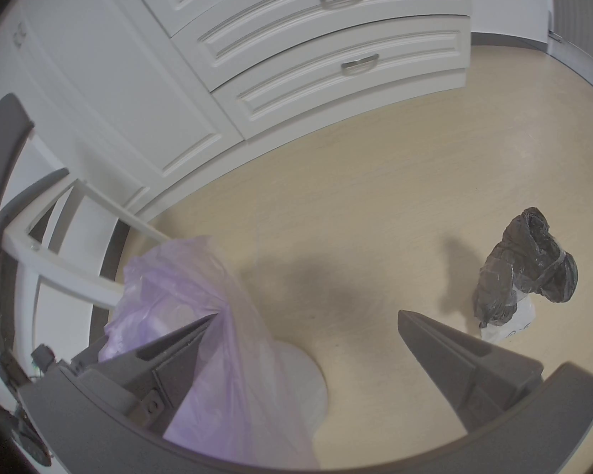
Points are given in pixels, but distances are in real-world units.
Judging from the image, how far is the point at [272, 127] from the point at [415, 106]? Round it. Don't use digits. forty-six centimetres
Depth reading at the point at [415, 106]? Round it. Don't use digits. forty-two centimetres
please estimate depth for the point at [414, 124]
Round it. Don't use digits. thirty-nine centimetres
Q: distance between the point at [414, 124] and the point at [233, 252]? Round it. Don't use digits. sixty centimetres
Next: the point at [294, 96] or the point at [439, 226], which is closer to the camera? the point at [439, 226]
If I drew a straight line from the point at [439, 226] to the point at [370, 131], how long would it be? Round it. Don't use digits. thirty-four centimetres
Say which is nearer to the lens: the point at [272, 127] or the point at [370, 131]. the point at [370, 131]
